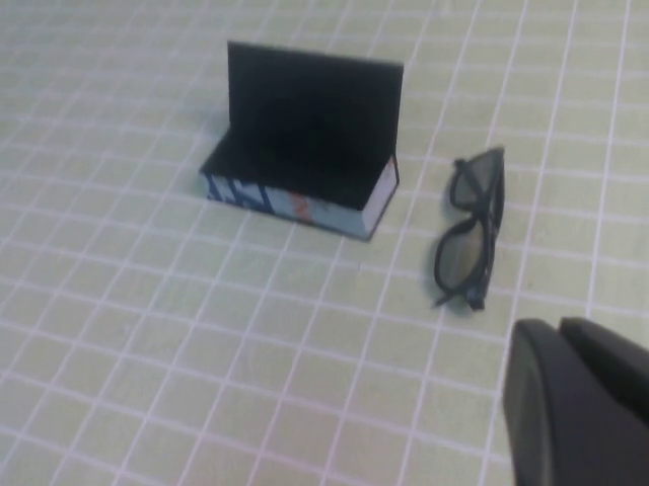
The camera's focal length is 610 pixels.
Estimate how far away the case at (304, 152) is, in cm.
50.5
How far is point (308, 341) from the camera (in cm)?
46.7
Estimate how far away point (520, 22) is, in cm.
62.0
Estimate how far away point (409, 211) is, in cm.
51.8
